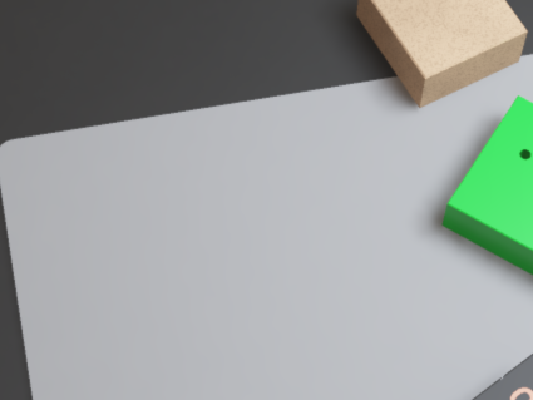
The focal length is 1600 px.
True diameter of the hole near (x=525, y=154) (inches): 0.2
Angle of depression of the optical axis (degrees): 62
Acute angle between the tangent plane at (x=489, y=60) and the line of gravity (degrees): 0
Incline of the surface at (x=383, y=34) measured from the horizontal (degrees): 90
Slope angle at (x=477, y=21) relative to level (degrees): 0
